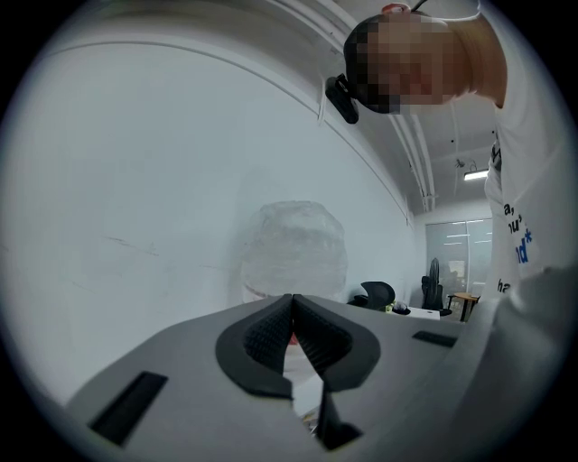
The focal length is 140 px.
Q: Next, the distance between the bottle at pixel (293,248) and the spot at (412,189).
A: 3815 millimetres.
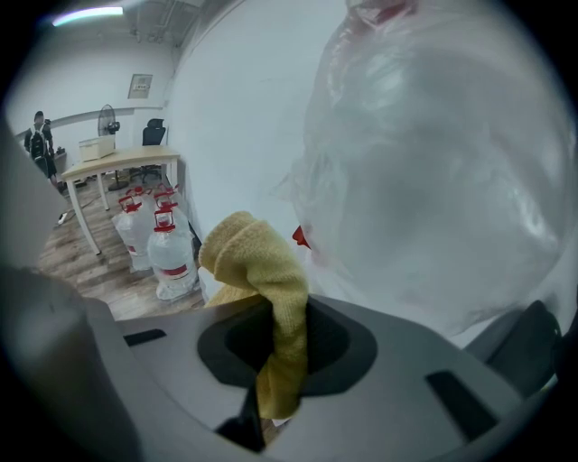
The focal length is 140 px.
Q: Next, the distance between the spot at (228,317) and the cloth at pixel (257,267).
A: 34 millimetres.
